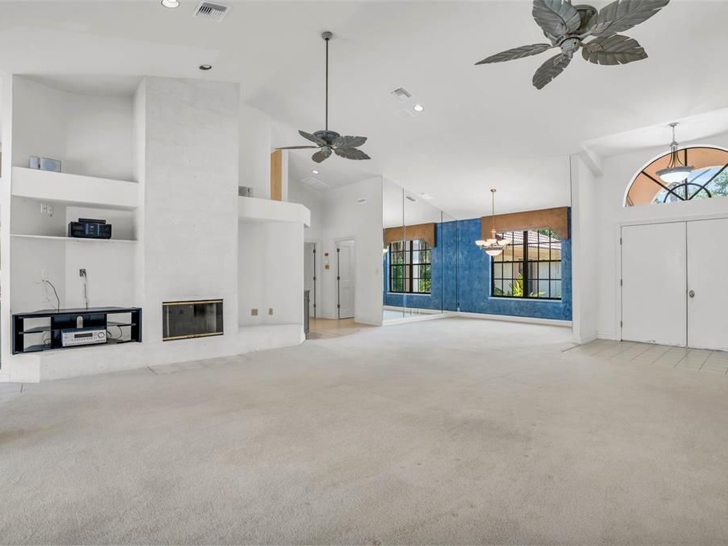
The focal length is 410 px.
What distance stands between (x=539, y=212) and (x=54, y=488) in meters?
9.84

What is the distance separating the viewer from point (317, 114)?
6830 millimetres

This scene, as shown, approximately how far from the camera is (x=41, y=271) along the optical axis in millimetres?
5219

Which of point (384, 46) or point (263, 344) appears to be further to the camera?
point (263, 344)

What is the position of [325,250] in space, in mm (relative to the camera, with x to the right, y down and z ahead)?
(-1008, -580, 10943)

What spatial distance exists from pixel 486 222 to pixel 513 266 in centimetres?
135

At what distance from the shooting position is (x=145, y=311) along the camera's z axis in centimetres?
532

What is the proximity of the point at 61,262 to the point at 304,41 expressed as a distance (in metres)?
4.17

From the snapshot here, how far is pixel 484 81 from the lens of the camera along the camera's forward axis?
5.36 metres

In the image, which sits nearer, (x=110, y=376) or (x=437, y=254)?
(x=110, y=376)

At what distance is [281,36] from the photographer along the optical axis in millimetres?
4673

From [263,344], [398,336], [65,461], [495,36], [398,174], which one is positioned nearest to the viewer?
[65,461]

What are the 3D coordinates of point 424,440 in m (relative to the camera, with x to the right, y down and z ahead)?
(0.43, 1.19, 2.92)

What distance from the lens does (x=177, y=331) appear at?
220 inches

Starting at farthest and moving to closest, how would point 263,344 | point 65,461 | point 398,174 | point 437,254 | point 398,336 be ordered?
1. point 437,254
2. point 398,174
3. point 398,336
4. point 263,344
5. point 65,461

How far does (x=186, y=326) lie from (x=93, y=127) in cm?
299

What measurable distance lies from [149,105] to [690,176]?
26.6ft

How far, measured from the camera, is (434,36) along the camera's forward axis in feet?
15.1

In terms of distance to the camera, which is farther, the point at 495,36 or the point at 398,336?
the point at 398,336

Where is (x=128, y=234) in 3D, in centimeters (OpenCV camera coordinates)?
(-328, -54, 585)

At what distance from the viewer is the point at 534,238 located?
10279 mm

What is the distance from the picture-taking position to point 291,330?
6.83 metres

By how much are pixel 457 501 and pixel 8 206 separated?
18.2 ft
